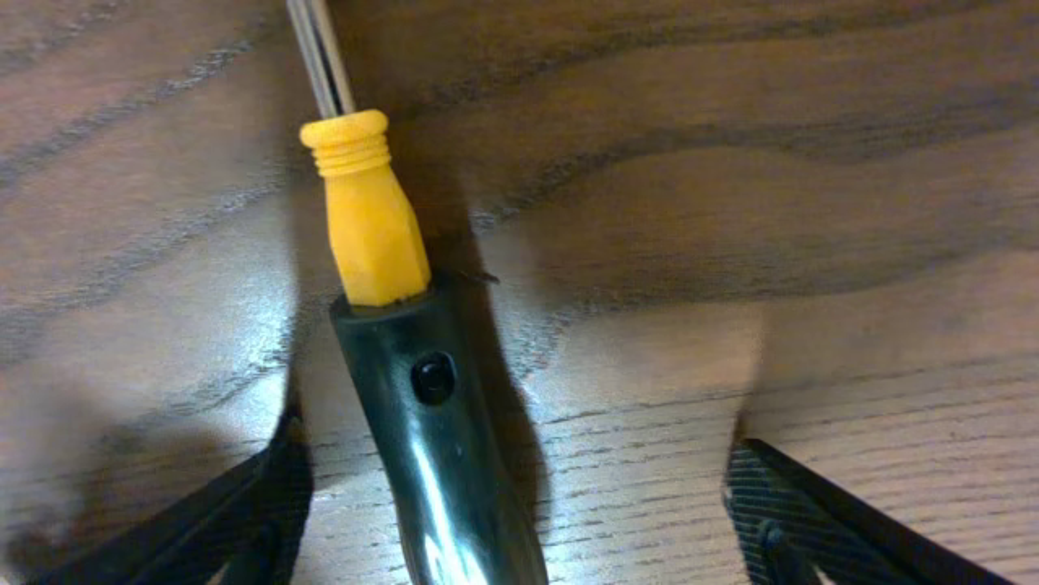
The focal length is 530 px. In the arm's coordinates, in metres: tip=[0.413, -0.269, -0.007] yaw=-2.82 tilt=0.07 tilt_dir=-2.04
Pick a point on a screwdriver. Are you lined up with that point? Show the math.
Screwdriver: pixel (463, 522)
Spot straight below the gripper: (513, 483)
Offset right in the picture ≈ -0.007 m
Offset up in the picture ≈ 0.007 m (measured parallel to the ground, though from here the point appears below the landing spot)
Picture right, in the arm's axes = (cos(yaw), sin(yaw)) = (cos(-2.82), sin(-2.82)) = (-0.949, -0.316)
Picture up, in the arm's axes = (-sin(yaw), cos(yaw)) = (0.316, -0.949)
Move = offset right × picture right + offset up × picture up = -0.007 × (-0.949, -0.316) + 0.007 × (0.316, -0.949) = (0.009, -0.004) m
Target = tip + move = (0.413, -0.269) + (0.009, -0.004) = (0.422, -0.273) m
Length of the move = √(0.009² + (-0.004)²) = 0.010 m
Lined up (within 0.02 m)? 0.010 < 0.02, so yes
